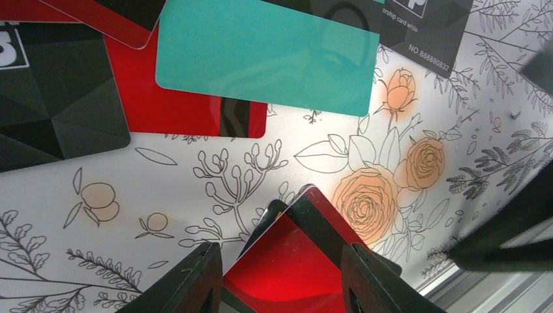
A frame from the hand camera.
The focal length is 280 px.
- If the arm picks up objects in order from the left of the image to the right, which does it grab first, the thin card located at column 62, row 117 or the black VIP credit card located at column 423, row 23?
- The thin card.
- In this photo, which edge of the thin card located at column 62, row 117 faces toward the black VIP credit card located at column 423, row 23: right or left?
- Right.
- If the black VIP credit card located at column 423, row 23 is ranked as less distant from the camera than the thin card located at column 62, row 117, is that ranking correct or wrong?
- Wrong.
